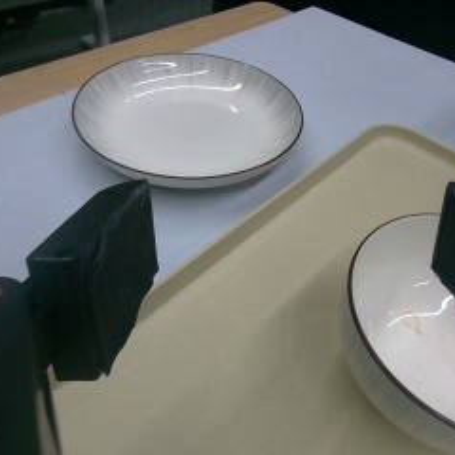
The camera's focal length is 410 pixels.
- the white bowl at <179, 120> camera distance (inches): 14.3
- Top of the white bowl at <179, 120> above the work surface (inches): 1.2
